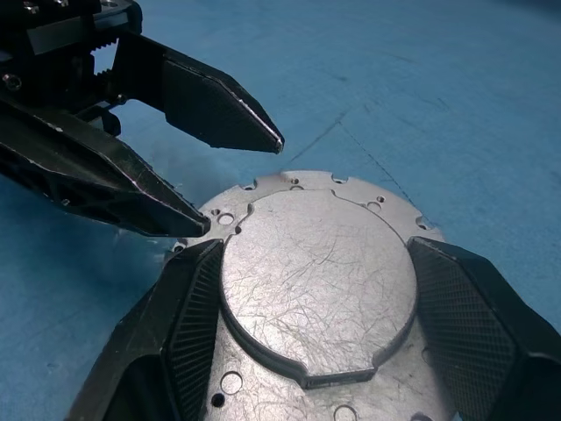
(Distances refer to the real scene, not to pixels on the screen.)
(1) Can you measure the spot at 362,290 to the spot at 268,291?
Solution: Somewhere around 2.4 cm.
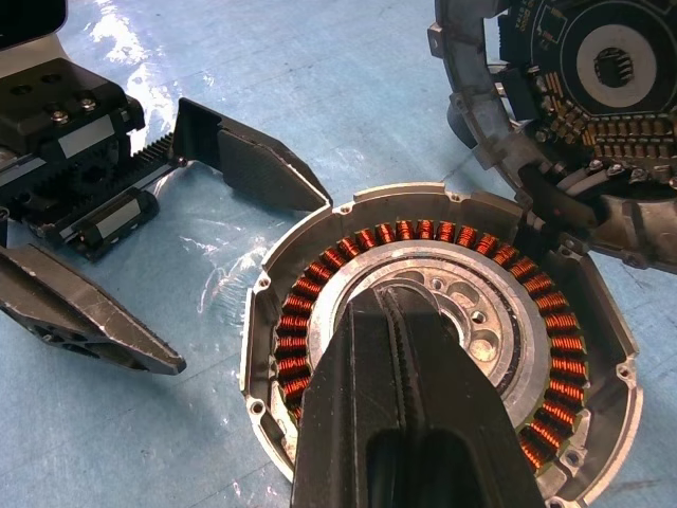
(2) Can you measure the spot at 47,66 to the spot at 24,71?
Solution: Somewhere around 0.7 cm.
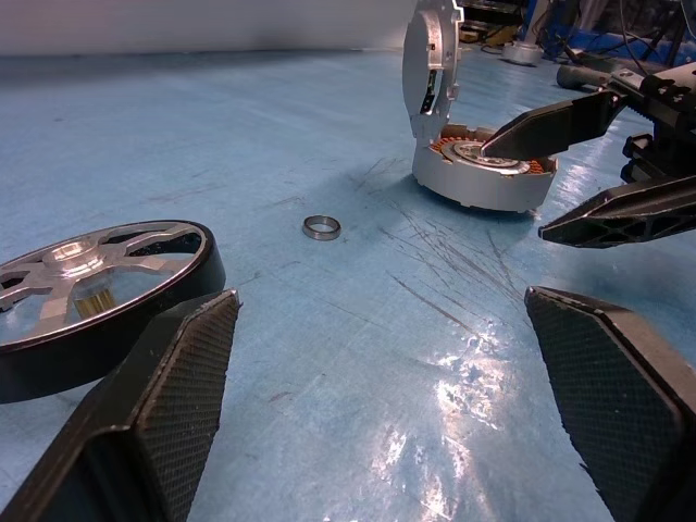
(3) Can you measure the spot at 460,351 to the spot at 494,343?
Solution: Somewhere around 1.7 cm.
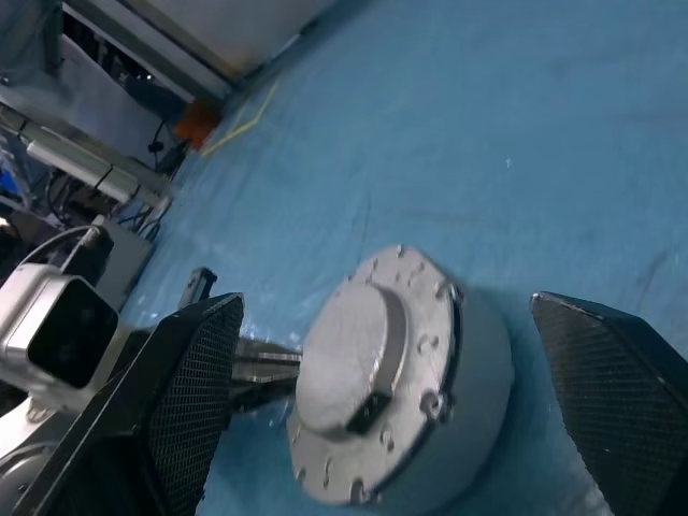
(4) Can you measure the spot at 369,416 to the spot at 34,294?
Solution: Somewhere around 15.1 cm.
